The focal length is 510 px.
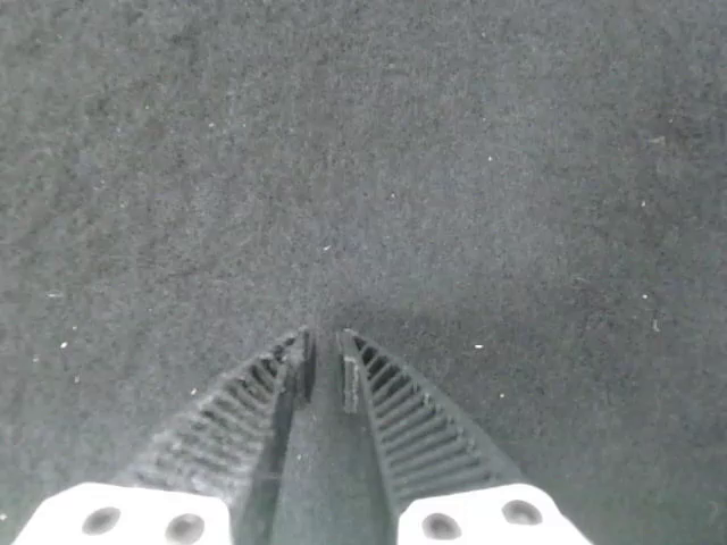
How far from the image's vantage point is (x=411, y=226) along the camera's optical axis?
137mm

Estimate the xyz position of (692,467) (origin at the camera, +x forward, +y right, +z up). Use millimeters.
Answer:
(133, 87, -52)

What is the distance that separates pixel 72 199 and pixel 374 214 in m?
0.079

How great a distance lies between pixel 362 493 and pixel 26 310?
98 millimetres

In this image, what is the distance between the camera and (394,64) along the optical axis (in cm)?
14.0

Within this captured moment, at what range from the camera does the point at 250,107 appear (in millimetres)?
138

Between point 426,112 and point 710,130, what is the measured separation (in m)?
0.077

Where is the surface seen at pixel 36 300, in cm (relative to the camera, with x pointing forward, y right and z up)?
(13.4, -8.3, -0.8)

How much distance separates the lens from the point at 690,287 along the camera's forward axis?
5.40 inches

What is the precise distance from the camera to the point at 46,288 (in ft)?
0.441

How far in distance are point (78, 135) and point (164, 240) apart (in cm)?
3.5

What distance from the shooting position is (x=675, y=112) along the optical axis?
0.140 m

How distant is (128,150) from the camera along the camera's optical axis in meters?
0.136

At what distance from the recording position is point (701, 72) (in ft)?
0.460

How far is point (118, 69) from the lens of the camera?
0.138 metres

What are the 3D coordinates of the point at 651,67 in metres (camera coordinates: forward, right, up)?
(0.140, 0.080, 0.054)

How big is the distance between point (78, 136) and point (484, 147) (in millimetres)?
107

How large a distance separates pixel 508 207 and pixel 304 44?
0.070 m
